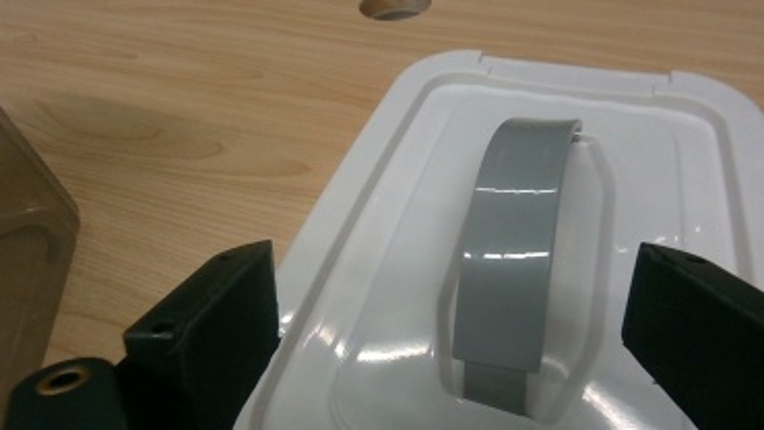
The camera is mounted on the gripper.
Would a gripper starting at the right edge of the image have more or less risk of hitting the grey tape handle than one at the left edge?
Answer:
more
Is there more horizontal room between the grey tape handle and the left edge of the photo than between it and the right edge?
Answer:
yes
